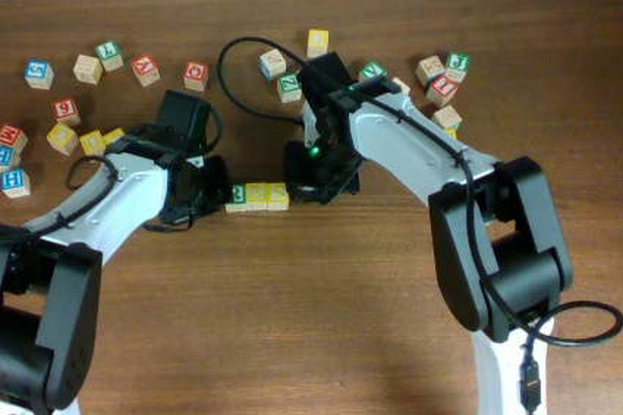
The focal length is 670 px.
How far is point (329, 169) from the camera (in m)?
0.827
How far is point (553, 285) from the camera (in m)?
0.546
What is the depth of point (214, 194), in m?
0.846
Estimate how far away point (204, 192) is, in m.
0.827
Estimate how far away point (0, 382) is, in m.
0.488
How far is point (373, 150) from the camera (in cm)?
68.0
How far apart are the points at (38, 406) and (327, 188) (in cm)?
47.2
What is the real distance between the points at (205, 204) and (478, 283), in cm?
40.2
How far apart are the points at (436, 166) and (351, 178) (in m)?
0.309
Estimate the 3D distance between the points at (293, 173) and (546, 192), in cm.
36.8
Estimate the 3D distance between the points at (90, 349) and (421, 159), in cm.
32.2
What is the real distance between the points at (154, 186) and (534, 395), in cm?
40.4
